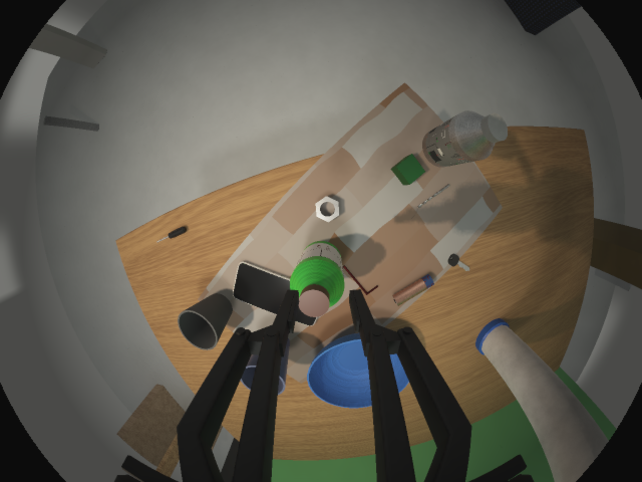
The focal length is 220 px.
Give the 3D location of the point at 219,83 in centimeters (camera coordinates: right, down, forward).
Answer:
(-61.3, -94.4, 97.4)

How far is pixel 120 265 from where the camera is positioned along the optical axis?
4.208 ft

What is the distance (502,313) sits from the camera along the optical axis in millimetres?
344

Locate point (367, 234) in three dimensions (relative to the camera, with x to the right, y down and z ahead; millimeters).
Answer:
(71, -10, 325)

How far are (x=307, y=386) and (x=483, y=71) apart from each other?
1.87 metres

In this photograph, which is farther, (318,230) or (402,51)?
(402,51)

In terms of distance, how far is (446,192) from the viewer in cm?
30.3

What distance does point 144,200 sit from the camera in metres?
1.15

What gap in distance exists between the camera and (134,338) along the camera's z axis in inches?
57.50

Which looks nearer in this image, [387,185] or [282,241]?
[387,185]

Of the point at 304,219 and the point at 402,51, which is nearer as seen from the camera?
the point at 304,219

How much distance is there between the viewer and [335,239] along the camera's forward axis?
0.33m

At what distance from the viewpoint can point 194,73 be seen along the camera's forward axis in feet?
3.13

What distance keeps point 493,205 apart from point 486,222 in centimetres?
3.5

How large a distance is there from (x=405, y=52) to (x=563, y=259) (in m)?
1.30

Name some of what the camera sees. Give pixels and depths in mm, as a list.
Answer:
- bottle [318,278]: 219 mm
- hex key [358,282]: 339 mm
- battery [413,289]: 320 mm
- nut [321,215]: 305 mm
- cube [407,170]: 271 mm
- phone [264,289]: 345 mm

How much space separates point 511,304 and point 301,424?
600 mm

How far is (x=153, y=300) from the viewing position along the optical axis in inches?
14.99
